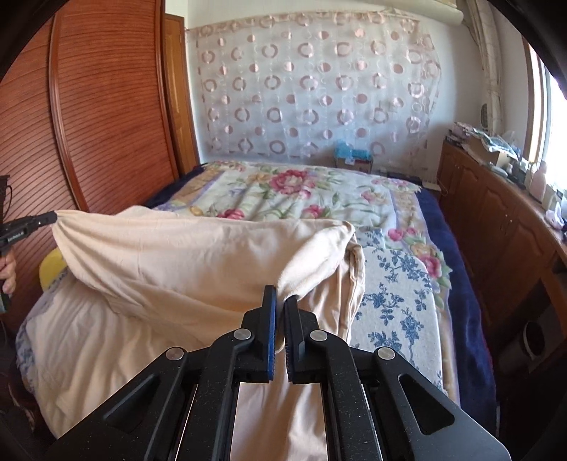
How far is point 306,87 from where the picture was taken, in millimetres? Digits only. 1558
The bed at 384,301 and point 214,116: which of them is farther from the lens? point 214,116
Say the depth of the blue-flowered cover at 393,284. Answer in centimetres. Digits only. 26.4
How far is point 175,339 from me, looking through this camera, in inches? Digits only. 7.8
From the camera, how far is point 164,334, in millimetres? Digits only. 206
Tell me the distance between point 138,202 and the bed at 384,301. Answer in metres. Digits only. 1.210
